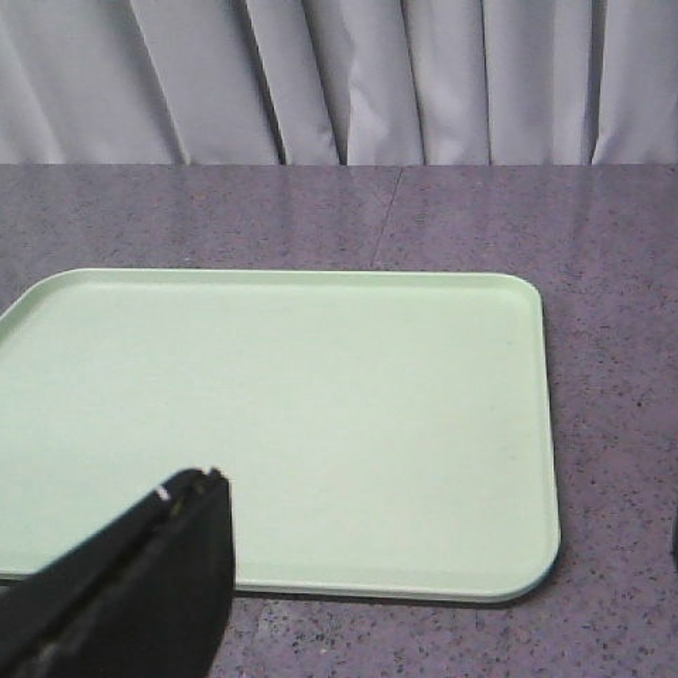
(1) Report the distance the tray at (369, 408) lies ahead of the fingertips along the gripper's heading. Use a full sentence.
Solution: The along-axis distance from the fingertips to the tray at (369, 408) works out to 27.1 centimetres.
(2) can u tell if the tray at (369, 408) is left or right of gripper
Use a full sentence.
Solution: To bring the tool in line with the tray at (369, 408), nudge it left.
